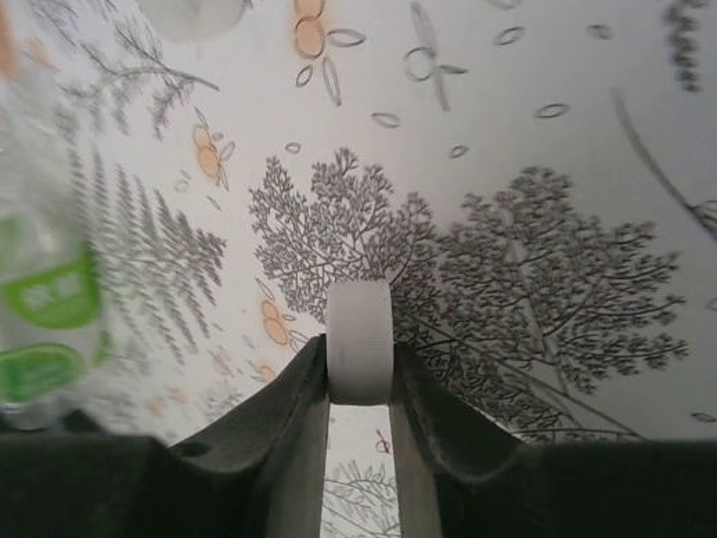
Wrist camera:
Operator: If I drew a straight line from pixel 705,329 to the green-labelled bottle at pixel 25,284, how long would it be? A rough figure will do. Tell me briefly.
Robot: Just about 26 cm.
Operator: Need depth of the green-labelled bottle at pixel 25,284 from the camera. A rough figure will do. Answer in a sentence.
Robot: The depth is 25 cm.
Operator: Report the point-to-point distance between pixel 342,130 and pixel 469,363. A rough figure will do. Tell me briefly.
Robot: 7 cm or so.
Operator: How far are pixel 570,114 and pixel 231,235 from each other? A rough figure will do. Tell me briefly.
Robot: Looks like 12 cm.
